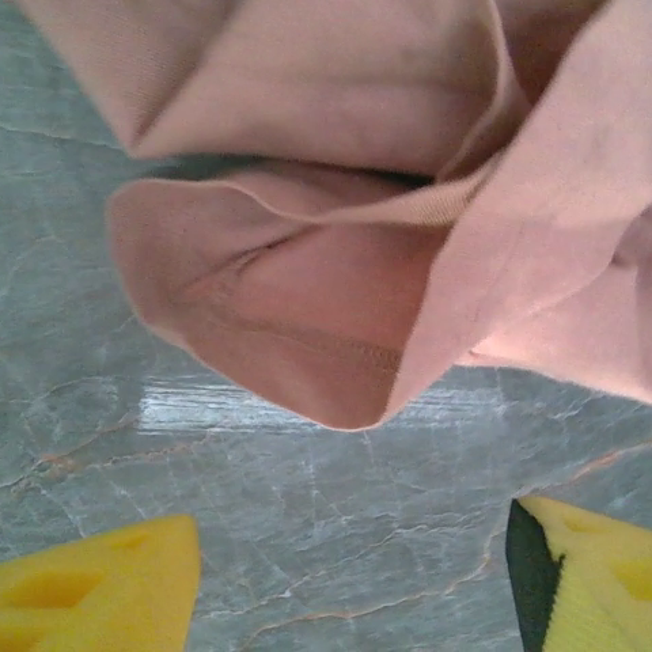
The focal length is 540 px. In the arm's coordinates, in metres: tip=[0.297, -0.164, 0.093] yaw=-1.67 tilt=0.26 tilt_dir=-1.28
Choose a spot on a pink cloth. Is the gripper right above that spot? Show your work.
Pink cloth: at (590, 241)
Where the gripper would land: (311, 413)
Gap right in the image ~ 0.071 m
Gap up in the image ~ 0.038 m
Image right, in the arm's axes = (cos(yaw), sin(yaw)) = (cos(-1.67), sin(-1.67)) = (-0.099, -0.995)
Image up, in the arm's axes = (-sin(yaw), cos(yaw)) = (0.995, -0.099)
Move = gap right * image right + gap up * image up = 0.071 * (-0.099, -0.995) + 0.038 * (0.995, -0.099) = (0.031, -0.074) m
Target = tip + move = (0.297, -0.164) + (0.031, -0.074) = (0.328, -0.238) m
Distance to move = sqrt(0.031**2 + (-0.074)**2) = 0.080 m
Lined up (within 0.02 m)? 0.080 >= 0.02, so no
